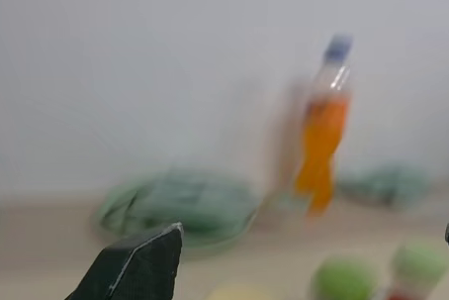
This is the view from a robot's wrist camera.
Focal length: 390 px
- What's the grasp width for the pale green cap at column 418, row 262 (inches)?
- 1.3 inches.
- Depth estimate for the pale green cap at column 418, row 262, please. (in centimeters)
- 25.9 centimeters.
